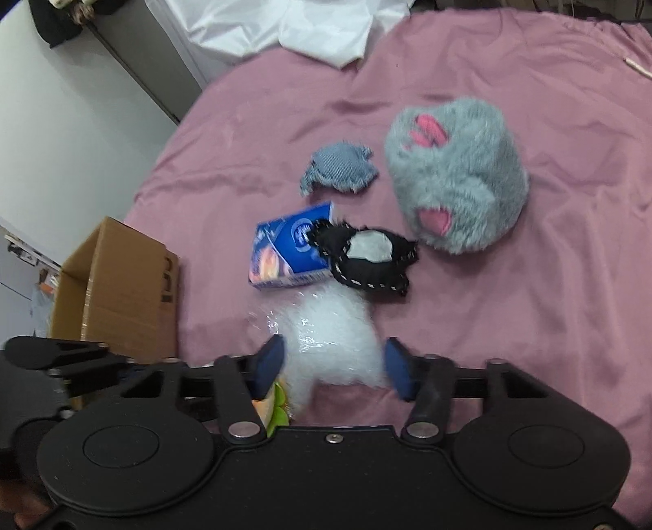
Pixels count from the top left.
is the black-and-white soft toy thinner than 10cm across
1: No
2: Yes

2

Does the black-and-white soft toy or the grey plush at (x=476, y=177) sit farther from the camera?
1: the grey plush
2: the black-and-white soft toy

2

